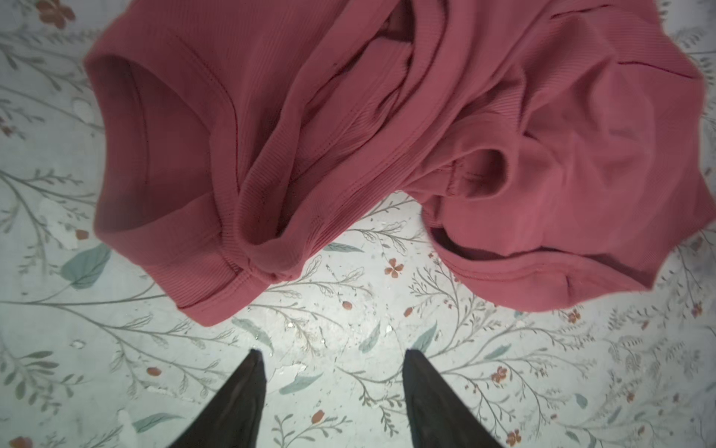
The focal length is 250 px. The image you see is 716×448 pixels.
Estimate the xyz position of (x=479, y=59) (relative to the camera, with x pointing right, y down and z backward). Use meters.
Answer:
(0.072, -0.078, -0.130)

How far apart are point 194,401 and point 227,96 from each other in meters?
0.18

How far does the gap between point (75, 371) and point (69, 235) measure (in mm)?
77

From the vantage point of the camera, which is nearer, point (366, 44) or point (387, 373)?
point (366, 44)

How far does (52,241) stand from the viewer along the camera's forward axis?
13.5cm

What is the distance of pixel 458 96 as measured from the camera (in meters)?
0.13

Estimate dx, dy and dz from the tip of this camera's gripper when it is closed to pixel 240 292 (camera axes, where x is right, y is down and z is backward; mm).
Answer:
(-55, -14, -47)

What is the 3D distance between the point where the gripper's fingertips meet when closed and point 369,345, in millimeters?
99

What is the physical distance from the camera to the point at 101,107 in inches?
4.96

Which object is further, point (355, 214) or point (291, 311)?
point (291, 311)

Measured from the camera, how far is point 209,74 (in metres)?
0.13

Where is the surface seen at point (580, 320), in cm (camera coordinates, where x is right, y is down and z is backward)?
(21.5, 8.2, -22.4)

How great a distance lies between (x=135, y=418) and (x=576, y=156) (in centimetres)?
31.7

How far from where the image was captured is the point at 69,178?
13.2 cm

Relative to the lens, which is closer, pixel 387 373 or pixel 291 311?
pixel 291 311

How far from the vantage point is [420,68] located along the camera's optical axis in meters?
0.13

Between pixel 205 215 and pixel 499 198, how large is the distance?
0.17 m

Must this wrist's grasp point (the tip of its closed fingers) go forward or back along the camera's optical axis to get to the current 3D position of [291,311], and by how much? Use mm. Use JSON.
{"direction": "forward", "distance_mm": 74}

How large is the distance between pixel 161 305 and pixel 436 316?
0.615 ft

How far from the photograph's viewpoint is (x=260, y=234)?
0.13 metres

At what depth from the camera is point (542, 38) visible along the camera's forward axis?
0.14 metres

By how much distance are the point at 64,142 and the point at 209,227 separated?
3.30 inches

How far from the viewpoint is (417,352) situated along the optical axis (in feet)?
0.29

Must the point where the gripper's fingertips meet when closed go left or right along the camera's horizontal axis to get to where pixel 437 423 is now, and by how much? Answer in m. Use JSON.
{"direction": "right", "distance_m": 0.027}

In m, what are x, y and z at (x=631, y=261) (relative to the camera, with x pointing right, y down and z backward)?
(0.230, 0.029, -0.198)
